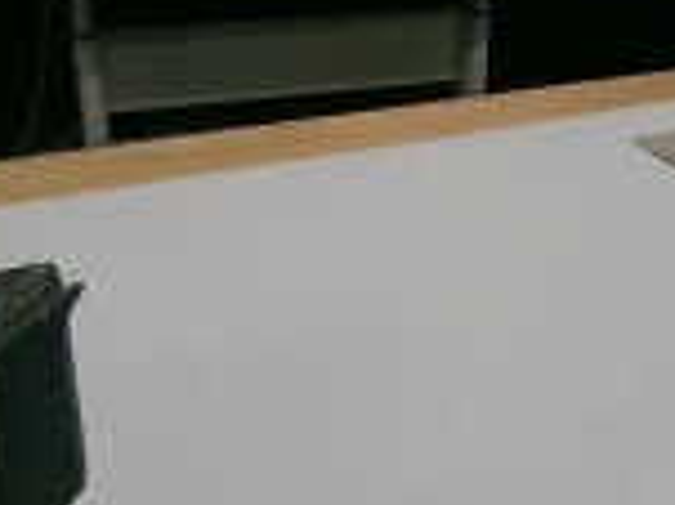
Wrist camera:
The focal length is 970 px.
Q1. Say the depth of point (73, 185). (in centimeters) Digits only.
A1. 48.3

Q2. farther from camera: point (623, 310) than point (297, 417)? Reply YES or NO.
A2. YES.

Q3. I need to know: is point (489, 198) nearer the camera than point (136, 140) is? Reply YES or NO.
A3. YES.

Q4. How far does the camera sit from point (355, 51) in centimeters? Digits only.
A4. 186.7

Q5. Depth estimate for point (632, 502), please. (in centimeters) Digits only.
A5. 27.2

